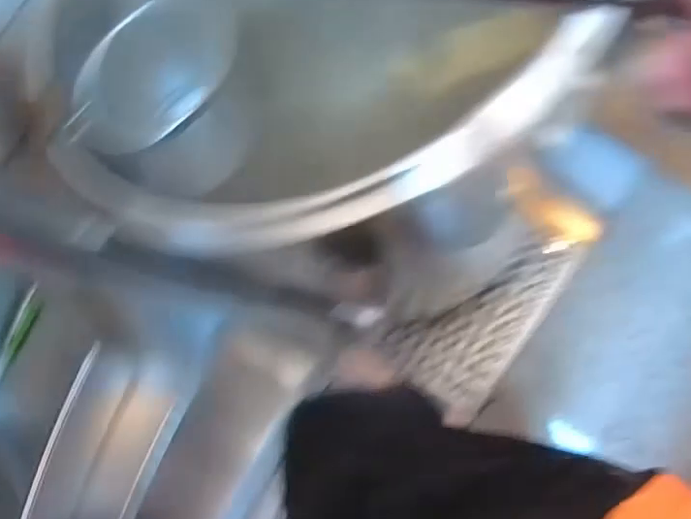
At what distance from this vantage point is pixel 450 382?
1.149 meters

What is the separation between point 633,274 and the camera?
46.73 inches

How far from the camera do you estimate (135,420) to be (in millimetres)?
663

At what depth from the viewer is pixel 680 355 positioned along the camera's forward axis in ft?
3.543

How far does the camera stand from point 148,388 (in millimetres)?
667
